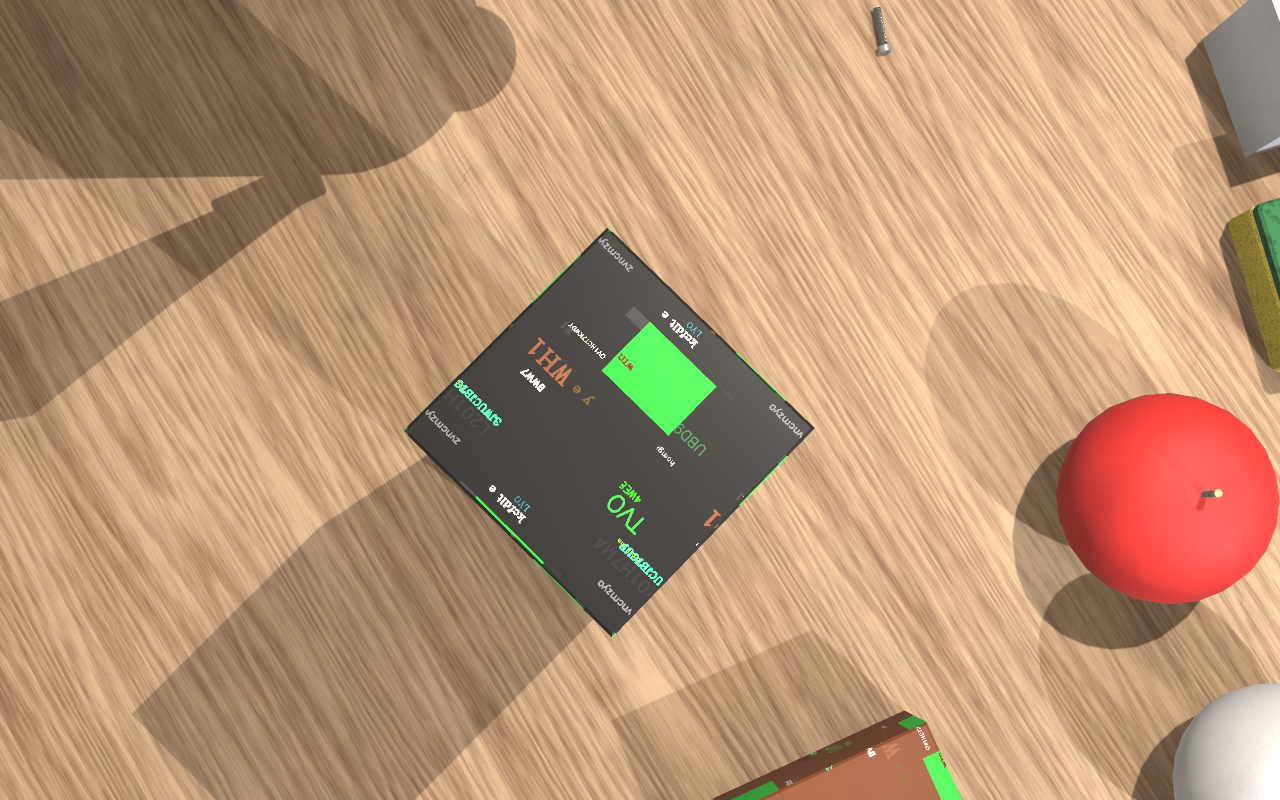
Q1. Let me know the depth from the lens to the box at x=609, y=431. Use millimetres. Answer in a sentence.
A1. I'd estimate 344 millimetres.

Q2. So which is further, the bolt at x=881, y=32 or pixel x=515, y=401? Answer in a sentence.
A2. My answer is the bolt at x=881, y=32.

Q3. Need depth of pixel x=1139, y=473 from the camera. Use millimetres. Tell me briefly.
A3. Looks like 470 millimetres.

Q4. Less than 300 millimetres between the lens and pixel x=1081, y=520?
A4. nope

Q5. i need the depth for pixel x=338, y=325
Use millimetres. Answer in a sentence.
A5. It's roughly 527 millimetres from the lens.

